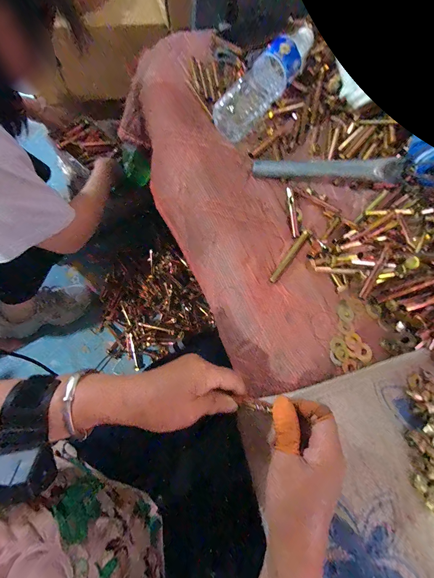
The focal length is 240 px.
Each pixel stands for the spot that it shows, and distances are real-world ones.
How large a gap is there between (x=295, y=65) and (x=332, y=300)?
0.37m

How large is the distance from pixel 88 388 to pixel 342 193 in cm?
46.1

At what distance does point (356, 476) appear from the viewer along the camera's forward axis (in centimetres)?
26.7

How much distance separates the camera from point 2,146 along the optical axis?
319 mm

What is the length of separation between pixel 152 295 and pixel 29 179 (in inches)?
17.76

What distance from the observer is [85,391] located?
21.6 centimetres

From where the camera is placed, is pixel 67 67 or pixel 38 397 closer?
pixel 38 397

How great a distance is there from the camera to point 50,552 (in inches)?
7.30

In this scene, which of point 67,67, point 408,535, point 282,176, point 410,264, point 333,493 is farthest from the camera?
point 67,67

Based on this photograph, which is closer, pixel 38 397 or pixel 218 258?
pixel 38 397

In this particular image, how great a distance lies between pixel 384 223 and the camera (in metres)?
0.37

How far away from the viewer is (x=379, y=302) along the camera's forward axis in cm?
35.1

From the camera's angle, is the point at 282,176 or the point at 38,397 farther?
the point at 282,176

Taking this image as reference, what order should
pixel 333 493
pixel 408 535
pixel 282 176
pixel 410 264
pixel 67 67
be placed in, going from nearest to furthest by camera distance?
pixel 333 493
pixel 408 535
pixel 410 264
pixel 282 176
pixel 67 67

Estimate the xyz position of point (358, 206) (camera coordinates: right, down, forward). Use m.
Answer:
(0.242, -0.140, 0.414)

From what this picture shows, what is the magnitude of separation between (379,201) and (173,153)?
363 millimetres

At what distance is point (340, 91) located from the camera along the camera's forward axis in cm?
41.4

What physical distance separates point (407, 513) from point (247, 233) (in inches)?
14.66

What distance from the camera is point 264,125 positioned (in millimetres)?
429

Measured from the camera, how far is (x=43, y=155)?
25.21 inches

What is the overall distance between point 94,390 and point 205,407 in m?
0.10

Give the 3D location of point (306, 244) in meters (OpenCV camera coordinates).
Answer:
(0.135, -0.067, 0.368)

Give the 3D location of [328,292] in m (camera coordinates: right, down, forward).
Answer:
(0.158, 0.004, 0.345)
